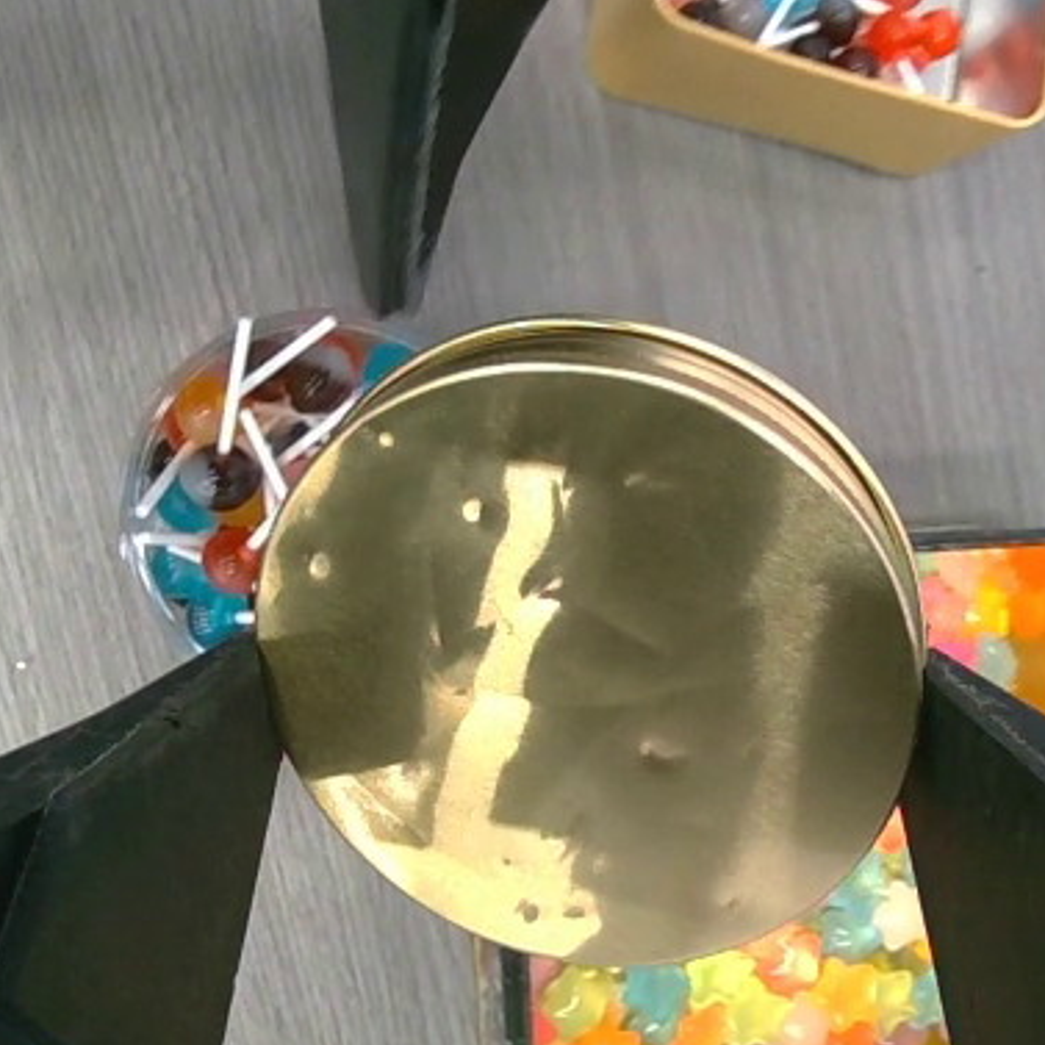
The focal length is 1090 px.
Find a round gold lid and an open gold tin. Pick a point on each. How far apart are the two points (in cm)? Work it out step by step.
Round gold lid: at (594, 641), depth ≈ 12.5 cm
Open gold tin: at (830, 123), depth ≈ 29.0 cm
Offset across the image ≈ 13.8 cm
Depth offset = 29.0 - 12.5 = 16.5 cm
Total distance = √(offset across the image² + depth offset²) = √(13.8² + 16.5²) = 21.5 cm
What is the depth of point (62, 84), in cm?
24.9
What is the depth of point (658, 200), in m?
0.298
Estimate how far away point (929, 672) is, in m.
0.132
